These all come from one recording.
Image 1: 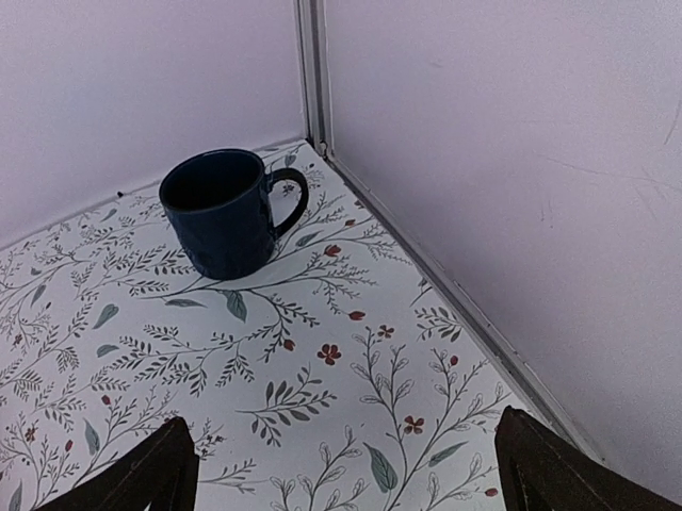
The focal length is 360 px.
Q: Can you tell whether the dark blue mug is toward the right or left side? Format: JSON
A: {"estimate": "left"}
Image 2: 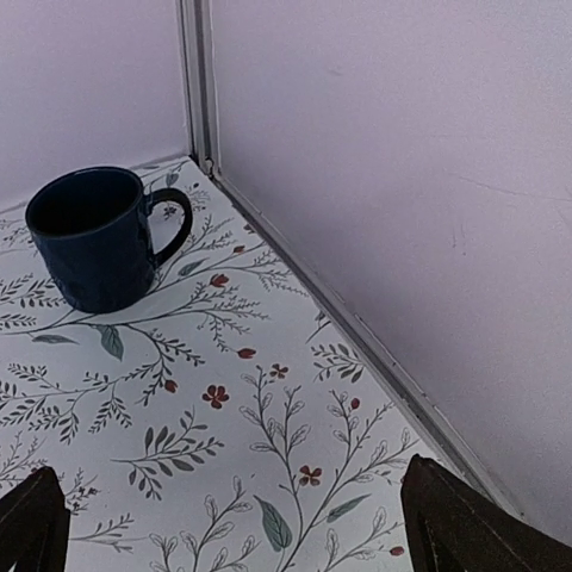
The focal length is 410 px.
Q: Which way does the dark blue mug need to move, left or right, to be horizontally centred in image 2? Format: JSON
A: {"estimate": "right"}
